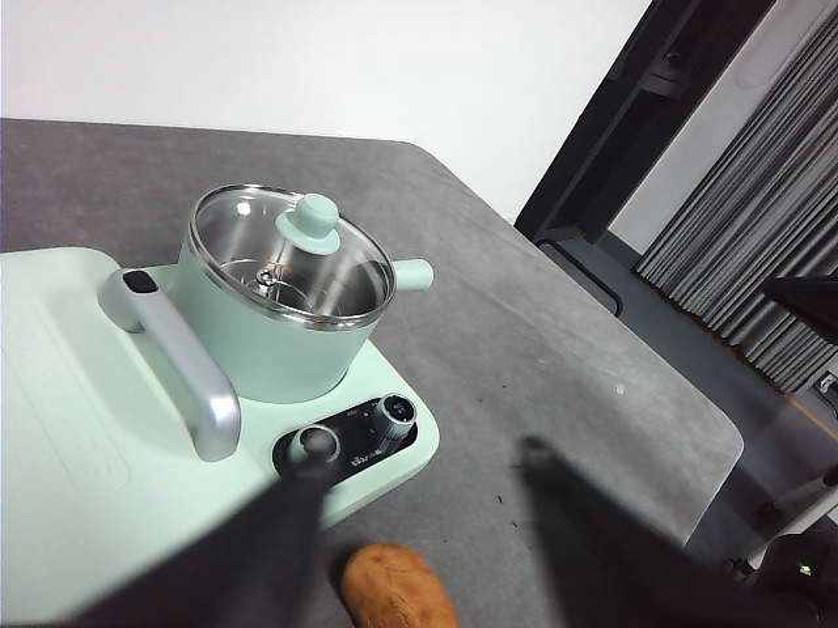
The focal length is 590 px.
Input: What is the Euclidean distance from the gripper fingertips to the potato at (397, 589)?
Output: 31 centimetres
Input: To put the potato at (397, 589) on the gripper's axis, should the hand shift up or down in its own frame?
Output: down
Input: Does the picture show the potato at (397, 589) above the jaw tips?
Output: no
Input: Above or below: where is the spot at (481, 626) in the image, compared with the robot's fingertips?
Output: below
